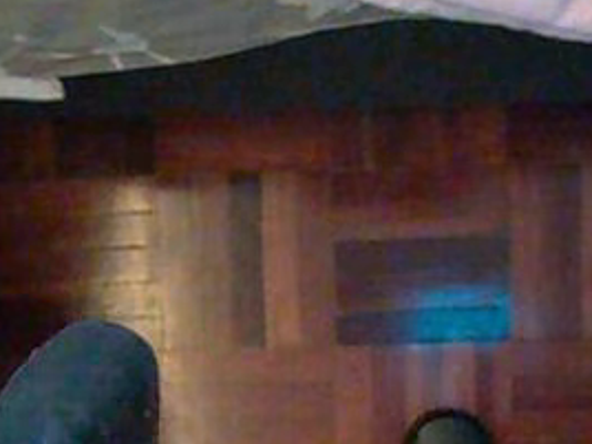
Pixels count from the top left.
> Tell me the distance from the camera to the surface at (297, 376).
Approximately 65.5 centimetres
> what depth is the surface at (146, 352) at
Approximately 9.6 centimetres
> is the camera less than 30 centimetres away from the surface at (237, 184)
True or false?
False
